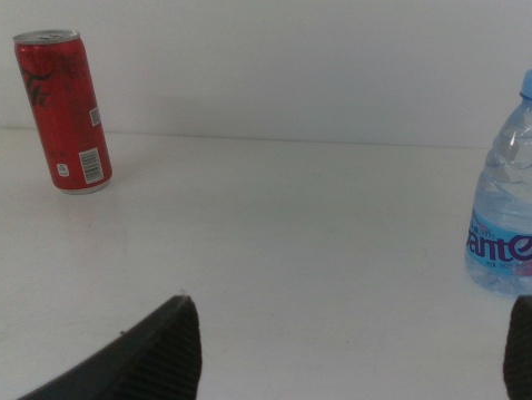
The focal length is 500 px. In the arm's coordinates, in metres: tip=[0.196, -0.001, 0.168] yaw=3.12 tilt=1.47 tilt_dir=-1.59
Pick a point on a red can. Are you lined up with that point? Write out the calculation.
Red can: at (51, 56)
Spot straight below the gripper: below the picture
Gap right in the picture ≈ -0.249 m
Gap up in the picture ≈ 0.355 m
Picture right, in the arm's axes = (cos(yaw), sin(yaw)) = (cos(3.12), sin(3.12)) = (-1.000, 0.022)
Picture up, in the arm's axes = (-sin(yaw), cos(yaw)) = (-0.022, -1.000)
Move = gap right × picture right + gap up × picture up = -0.249 × (-1.000, 0.022) + 0.355 × (-0.022, -1.000) = (0.241, -0.360) m
Goal = tip + move = (0.196, -0.001) + (0.241, -0.360) = (0.437, -0.361) m
Length of the move = √(0.241² + (-0.360)²) = 0.433 m
Lined up (within 0.02 m)? 0.433 ≥ 0.02, so no
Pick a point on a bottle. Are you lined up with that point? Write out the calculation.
Bottle: at (525, 181)
Spot straight below the gripper: below the picture
Gap right in the picture ≈ 0.130 m
Gap up in the picture ≈ 0.227 m
Picture right, in the arm's axes = (cos(yaw), sin(yaw)) = (cos(3.12), sin(3.12)) = (-1.000, 0.022)
Picture up, in the arm's axes = (-sin(yaw), cos(yaw)) = (-0.022, -1.000)
Move = gap right × picture right + gap up × picture up = 0.130 × (-1.000, 0.022) + 0.227 × (-0.022, -1.000) = (-0.135, -0.224) m
Goal = tip + move = (0.196, -0.001) + (-0.135, -0.224) = (0.061, -0.225) m
Length of the move = √((-0.135)² + (-0.224)²) = 0.262 m
Lined up (within 0.02 m)? 0.262 ≥ 0.02, so no
